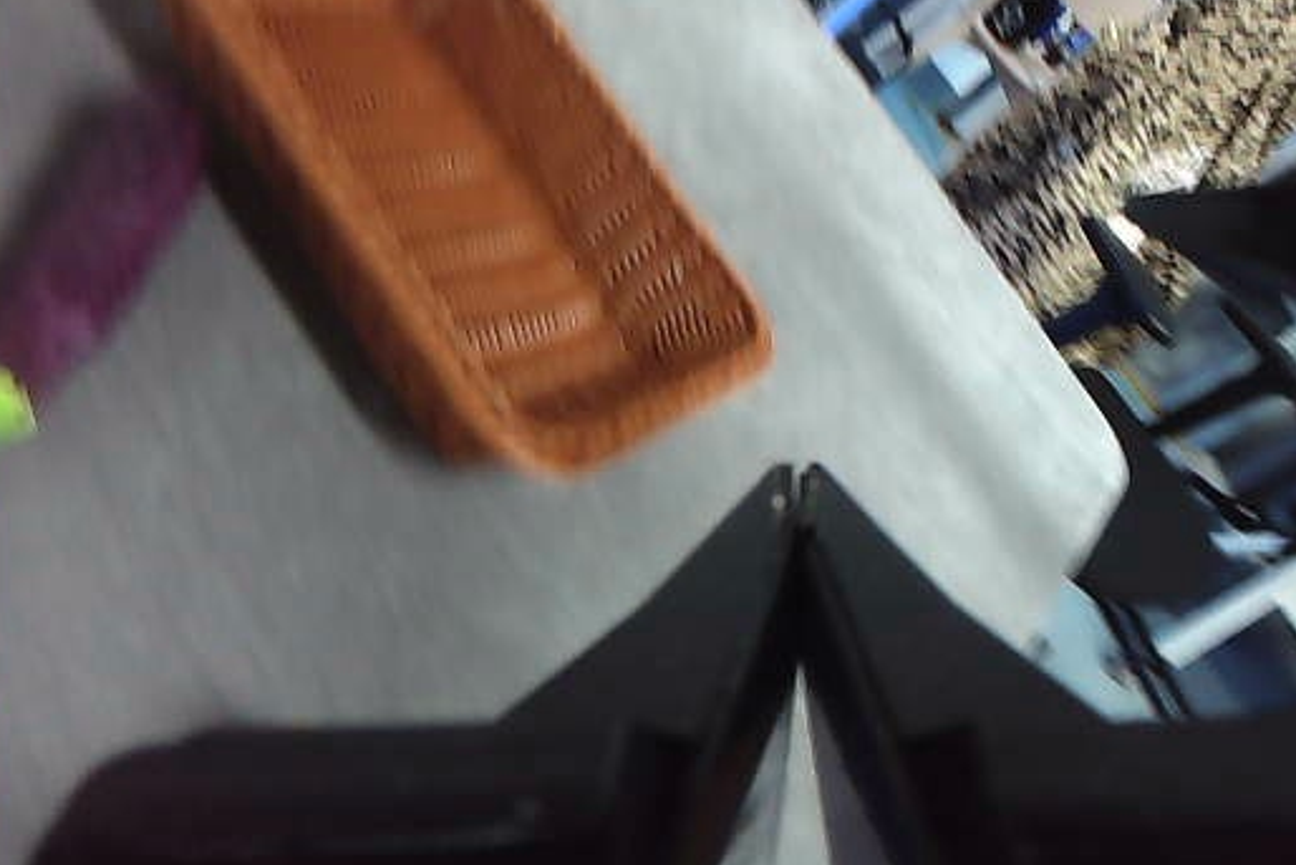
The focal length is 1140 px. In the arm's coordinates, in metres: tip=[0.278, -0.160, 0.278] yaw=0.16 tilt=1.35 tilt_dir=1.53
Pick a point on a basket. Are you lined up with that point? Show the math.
Basket: at (437, 157)
Spot straight below the gripper: below the image
Gap right in the image ≈ -0.006 m
Gap up in the image ≈ 0.366 m
Image right, in the arm's axes = (cos(yaw), sin(yaw)) = (cos(0.16), sin(0.16)) = (0.987, 0.159)
Image up, in the arm's axes = (-sin(yaw), cos(yaw)) = (-0.159, 0.987)
Move = gap right * image right + gap up * image up = -0.006 * (0.987, 0.159) + 0.366 * (-0.159, 0.987) = (-0.064, 0.360) m
New position = tip + move = (0.278, -0.160) + (-0.064, 0.360) = (0.214, 0.200) m
Length of the move = sqrt((-0.064)^2 + 0.360^2) = 0.366 m
Lined up (within 0.02 m)? 0.366 >= 0.02, so no
